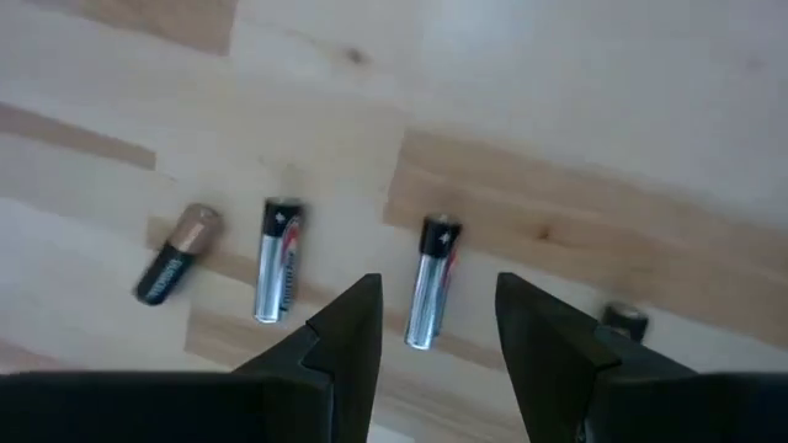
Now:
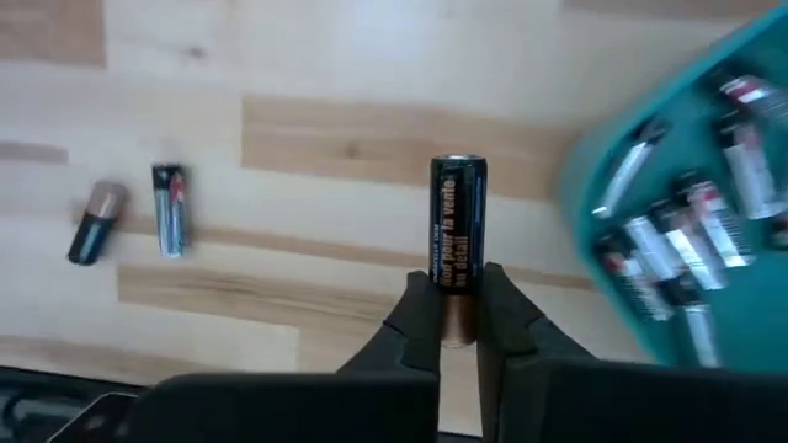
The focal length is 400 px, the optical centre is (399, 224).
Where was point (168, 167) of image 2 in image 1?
[285, 206]
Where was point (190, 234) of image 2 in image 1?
[294, 294]
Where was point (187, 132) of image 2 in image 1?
[319, 161]
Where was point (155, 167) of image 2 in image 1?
[269, 203]
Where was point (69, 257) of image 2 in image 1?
[137, 293]
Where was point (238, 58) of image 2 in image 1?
[413, 75]
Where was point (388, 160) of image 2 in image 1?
[592, 253]
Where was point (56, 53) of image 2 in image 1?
[168, 28]
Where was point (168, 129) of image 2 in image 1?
[293, 153]
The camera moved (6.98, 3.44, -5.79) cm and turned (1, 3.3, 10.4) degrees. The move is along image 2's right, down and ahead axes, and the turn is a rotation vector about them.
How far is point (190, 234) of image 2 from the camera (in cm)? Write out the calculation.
In image 1: (294, 294)
Lens distortion: small
Without the rotation = (294, 294) rotated by (-1, -3.3, -10.4) degrees = (284, 323)
Shift in x = 284 - 190 = 94 px
Pixels from centre = 284 - 399 = -115 px
Depth = (focal length * move right - pixels from centre * move ahead) / shift = (400 * 6.98 - (-115) * (-5.79)) / 94 = (2792 - 665.85) / 94 = 2126.15 / 94 = 22.6 cm
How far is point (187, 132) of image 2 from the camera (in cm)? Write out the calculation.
In image 1: (319, 161)
Lens distortion: small
Without the rotation = (319, 161) rotated by (-1, -3.3, -10.4) degrees = (285, 185)
Shift in x = 285 - 187 = 98 px
Pixels from centre = 285 - 399 = -114 px
Depth = (focal length * move right - pixels from centre * move ahead) / shift = (400 * 6.98 - (-114) * (-5.79)) / 98 = (2792 - 660.06) / 98 = 2131.94 / 98 = 21.8 cm
